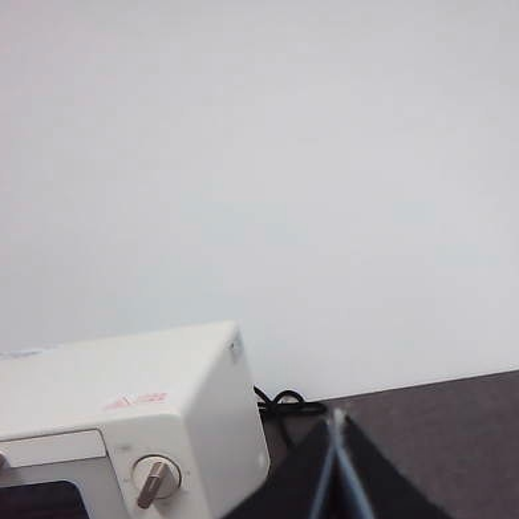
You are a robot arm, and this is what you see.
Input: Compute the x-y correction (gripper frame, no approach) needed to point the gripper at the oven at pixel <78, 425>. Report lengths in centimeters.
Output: The alignment correction needed for the oven at pixel <78, 425> in the end effector's frame is 19.2 cm left and 16.3 cm down.
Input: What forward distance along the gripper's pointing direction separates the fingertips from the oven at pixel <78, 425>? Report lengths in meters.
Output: Around 0.270 m to go.
